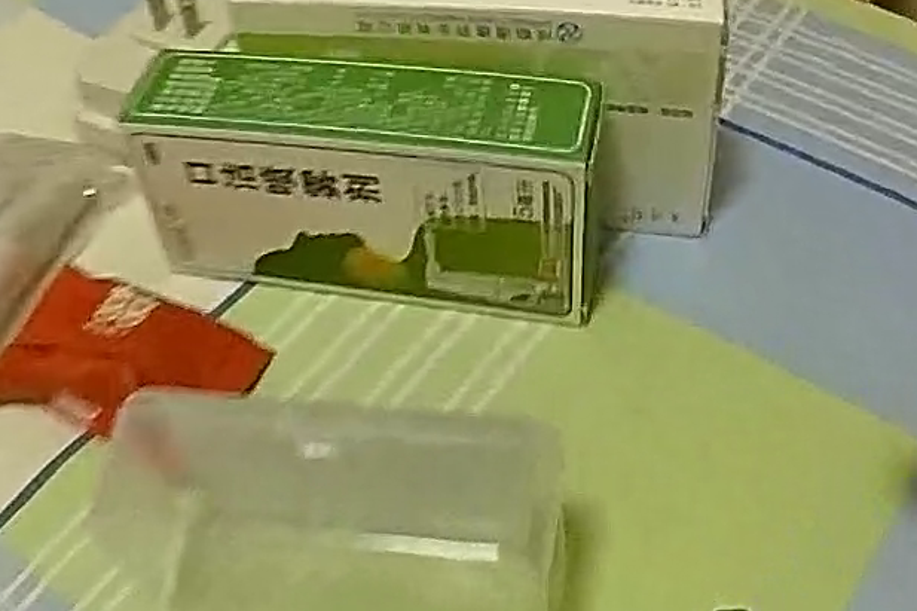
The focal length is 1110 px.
To get the red candy packet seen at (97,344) over to the cardboard box seen at (352,176), would it have to go right or left in the image?
right
Fingers open to 10 cm. Is the cardboard box seen at (352,176) too wide for them? Reply YES or NO.
NO
Toward the red candy packet in the image: is the cardboard box seen at (352,176) moved up or down?
down
